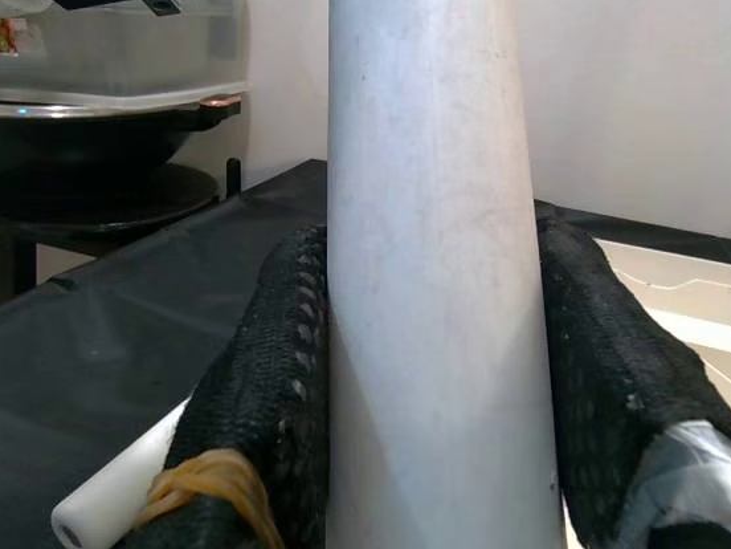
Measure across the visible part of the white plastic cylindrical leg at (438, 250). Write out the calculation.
Physical size ≈ 3.0 cm
Edges: (330, 250), (536, 250)
Size in pixels = 536 - 330 = 206 px
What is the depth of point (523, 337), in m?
0.072
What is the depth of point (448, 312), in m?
0.070
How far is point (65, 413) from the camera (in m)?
0.277
